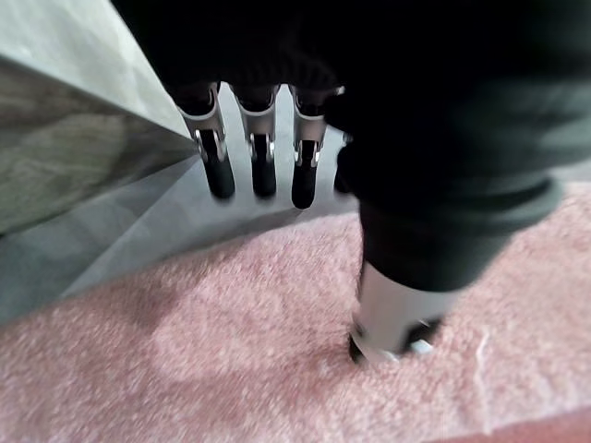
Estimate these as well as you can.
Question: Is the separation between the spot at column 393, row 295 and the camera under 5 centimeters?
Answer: no

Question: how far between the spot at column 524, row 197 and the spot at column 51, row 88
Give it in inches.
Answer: I'd say 5.5 inches.

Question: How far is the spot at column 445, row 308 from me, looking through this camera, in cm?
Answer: Approximately 9.2 centimeters.

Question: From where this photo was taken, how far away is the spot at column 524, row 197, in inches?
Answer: Estimated at 2.4 inches.

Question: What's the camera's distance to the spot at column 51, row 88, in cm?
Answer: The camera is 9.5 centimeters from the spot at column 51, row 88.

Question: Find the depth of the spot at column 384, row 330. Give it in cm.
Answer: I'd estimate 10.7 centimeters.

